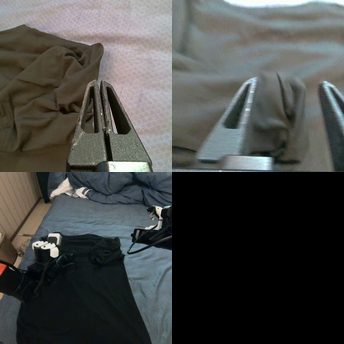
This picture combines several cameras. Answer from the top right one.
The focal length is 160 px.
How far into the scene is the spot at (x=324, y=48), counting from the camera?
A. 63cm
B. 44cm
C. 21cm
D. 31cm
C. 21cm
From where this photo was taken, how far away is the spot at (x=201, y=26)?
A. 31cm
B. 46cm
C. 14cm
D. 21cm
D. 21cm
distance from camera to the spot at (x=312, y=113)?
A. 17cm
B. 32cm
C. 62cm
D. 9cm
A. 17cm
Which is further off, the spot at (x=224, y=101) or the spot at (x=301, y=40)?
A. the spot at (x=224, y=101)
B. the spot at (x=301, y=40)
B. the spot at (x=301, y=40)
